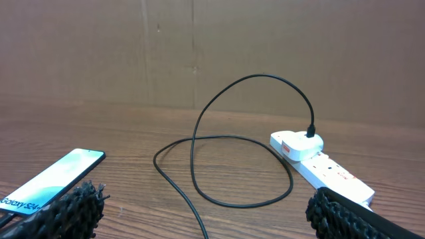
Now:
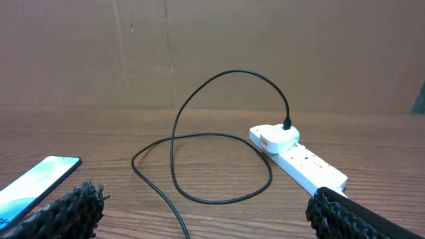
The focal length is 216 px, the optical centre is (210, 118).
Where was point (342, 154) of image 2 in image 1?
[368, 166]
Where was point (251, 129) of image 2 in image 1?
[272, 135]
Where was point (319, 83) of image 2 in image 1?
[345, 91]
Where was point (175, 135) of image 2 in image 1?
[196, 135]
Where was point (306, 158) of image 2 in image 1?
[329, 168]
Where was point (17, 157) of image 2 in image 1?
[48, 147]
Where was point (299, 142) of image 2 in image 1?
[322, 151]
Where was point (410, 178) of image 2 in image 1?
out of view
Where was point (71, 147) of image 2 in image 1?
[96, 141]
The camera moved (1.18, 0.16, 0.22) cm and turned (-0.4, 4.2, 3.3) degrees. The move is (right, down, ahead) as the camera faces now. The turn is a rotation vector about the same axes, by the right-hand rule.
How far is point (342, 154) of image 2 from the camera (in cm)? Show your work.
In image 1: (368, 166)
Lens distortion: small
With the camera's turn undone = (368, 166) rotated by (0.4, -4.2, -3.3) degrees = (347, 154)
Shift in x = 347 − 342 = 5 px, too small to triangulate
Depth ≈ 42.5 cm
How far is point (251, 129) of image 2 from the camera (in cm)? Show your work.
In image 1: (272, 135)
Lens distortion: small
With the camera's turn undone = (272, 135) rotated by (0.4, -4.2, -3.3) degrees = (256, 130)
Shift in x = 256 − 251 = 5 px, too small to triangulate
Depth ≈ 46.3 cm
